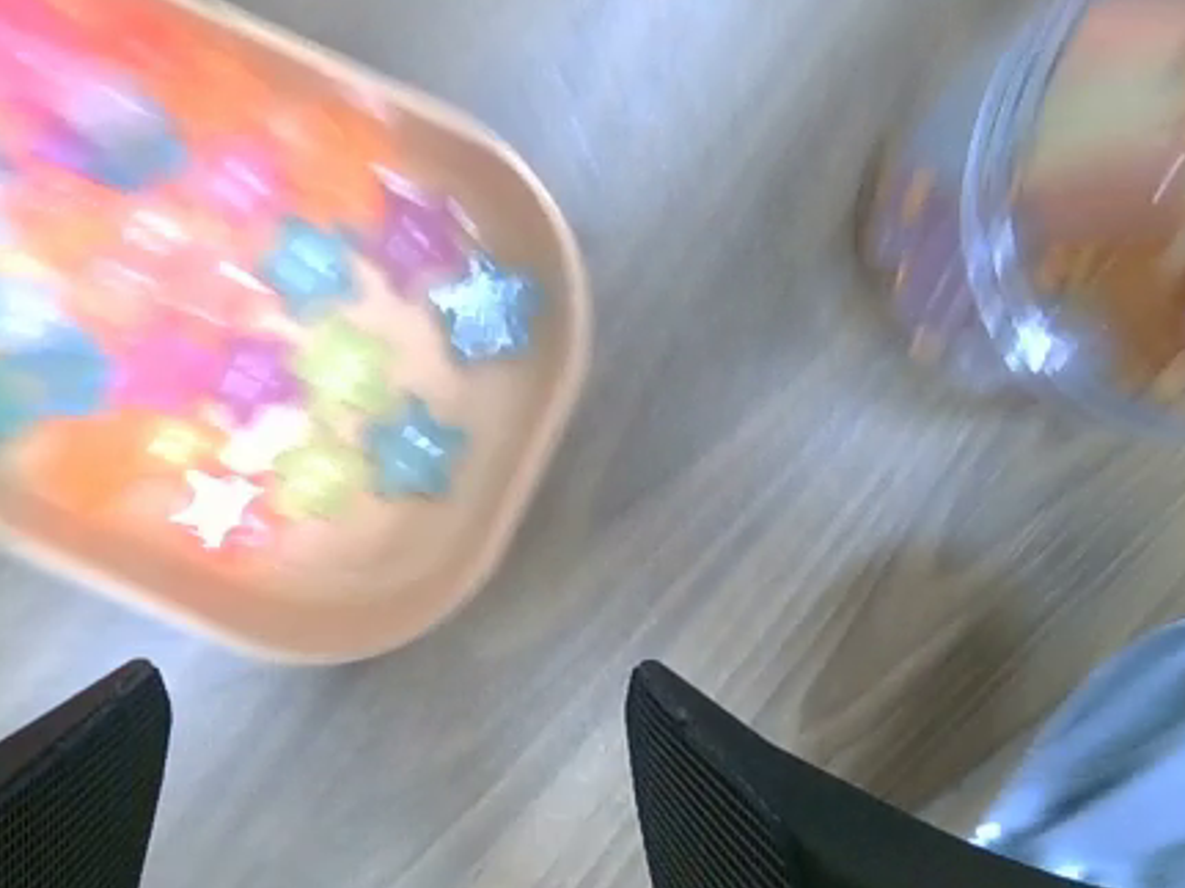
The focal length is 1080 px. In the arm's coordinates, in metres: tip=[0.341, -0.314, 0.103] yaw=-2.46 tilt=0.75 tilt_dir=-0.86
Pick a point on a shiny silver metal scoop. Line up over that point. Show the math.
Shiny silver metal scoop: pixel (1164, 784)
Where the gripper would land: (417, 581)
Gap right in the picture ≈ 0.134 m
Gap up in the picture ≈ -0.028 m
Picture right, in the arm's axes = (cos(yaw), sin(yaw)) = (cos(-2.46), sin(-2.46)) = (-0.777, -0.630)
Picture up, in the arm's axes = (-sin(yaw), cos(yaw)) = (0.630, -0.777)
Move = gap right × picture right + gap up × picture up = 0.134 × (-0.777, -0.630) + (-0.028) × (0.630, -0.777) = (-0.122, -0.063) m
Target = tip + move = (0.341, -0.314) + (-0.122, -0.063) = (0.219, -0.377) m
Distance to move = √((-0.122)² + (-0.063)²) = 0.137 m
Already lined up (within 0.02 m)? 0.137 ≥ 0.02, so no
